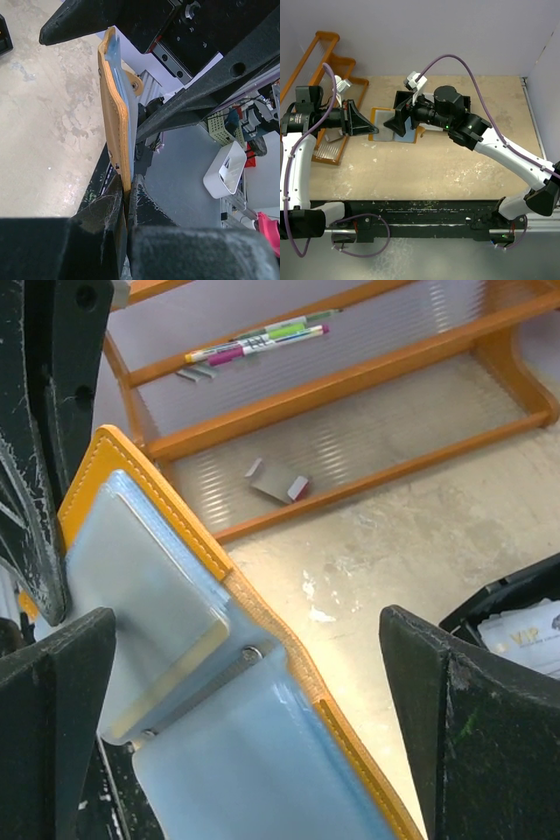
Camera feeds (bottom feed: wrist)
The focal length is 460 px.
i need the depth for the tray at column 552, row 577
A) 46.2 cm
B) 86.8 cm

A

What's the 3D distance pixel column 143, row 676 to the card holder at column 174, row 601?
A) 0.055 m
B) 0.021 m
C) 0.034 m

C

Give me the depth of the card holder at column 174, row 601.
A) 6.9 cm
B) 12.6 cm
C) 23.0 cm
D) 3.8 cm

B

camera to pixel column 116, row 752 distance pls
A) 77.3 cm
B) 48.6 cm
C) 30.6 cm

B

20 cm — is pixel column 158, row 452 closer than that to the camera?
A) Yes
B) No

B

